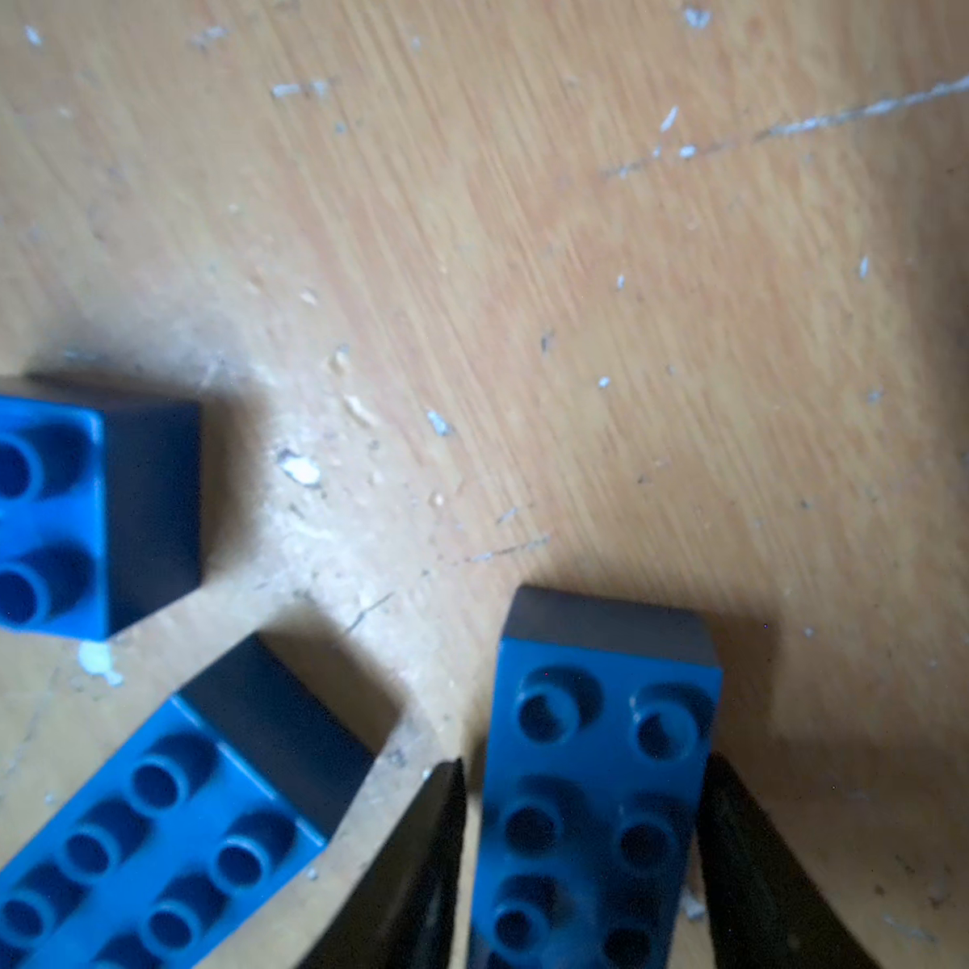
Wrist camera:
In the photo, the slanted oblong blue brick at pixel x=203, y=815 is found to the left of the gripper.
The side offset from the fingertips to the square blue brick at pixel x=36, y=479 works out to 6.8 centimeters to the left.
